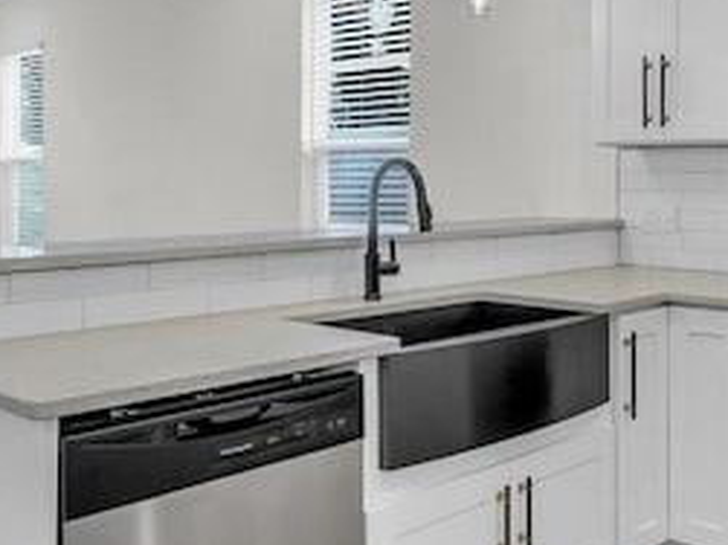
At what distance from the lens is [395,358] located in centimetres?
225

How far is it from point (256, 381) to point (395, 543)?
1.84ft

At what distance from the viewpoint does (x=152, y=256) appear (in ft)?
8.34

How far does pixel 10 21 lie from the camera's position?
855 cm

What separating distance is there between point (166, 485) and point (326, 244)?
106 cm

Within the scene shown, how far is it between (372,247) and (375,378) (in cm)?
65

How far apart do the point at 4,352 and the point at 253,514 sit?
64 cm

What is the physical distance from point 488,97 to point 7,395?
9.88ft

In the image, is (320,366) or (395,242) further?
(395,242)

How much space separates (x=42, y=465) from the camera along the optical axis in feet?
5.85

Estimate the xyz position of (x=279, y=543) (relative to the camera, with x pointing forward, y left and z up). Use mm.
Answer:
(2051, 149, -530)

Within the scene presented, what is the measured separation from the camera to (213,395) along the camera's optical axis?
1.96m

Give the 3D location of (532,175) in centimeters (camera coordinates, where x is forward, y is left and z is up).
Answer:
(422, -75, 43)

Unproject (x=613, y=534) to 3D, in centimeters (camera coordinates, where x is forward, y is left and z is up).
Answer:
(287, -75, -78)

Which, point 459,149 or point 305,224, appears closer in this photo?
point 459,149

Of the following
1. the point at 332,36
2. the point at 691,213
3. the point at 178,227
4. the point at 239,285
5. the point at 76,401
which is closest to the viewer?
the point at 76,401

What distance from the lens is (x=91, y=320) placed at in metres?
2.50

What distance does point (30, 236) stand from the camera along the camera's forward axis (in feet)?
29.1

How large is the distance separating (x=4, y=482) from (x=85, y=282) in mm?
688

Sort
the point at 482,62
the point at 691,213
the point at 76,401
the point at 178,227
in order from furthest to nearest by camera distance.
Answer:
the point at 178,227 > the point at 482,62 > the point at 691,213 > the point at 76,401

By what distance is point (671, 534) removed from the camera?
9.89 ft

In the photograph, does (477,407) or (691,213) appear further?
(691,213)

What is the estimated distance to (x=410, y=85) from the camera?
4.86 meters
